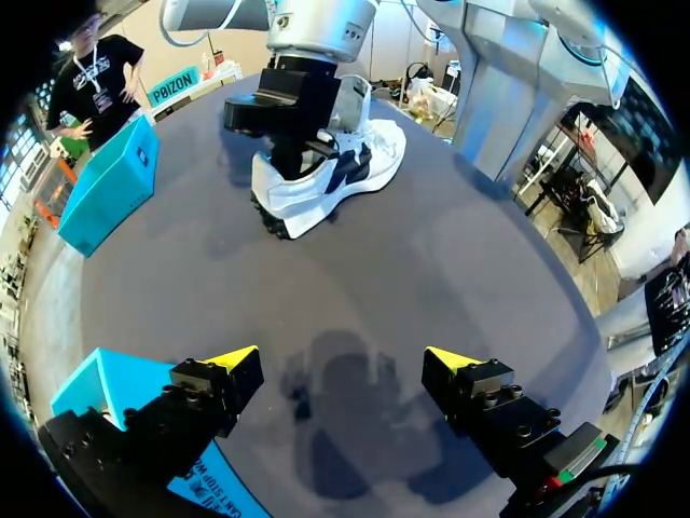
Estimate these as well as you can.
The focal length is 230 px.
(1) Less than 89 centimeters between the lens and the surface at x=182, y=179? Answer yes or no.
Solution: yes
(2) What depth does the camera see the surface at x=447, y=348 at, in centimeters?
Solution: 24.9 centimeters
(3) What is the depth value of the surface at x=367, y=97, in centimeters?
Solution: 24.4 centimeters
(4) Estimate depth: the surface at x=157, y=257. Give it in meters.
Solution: 0.311 meters
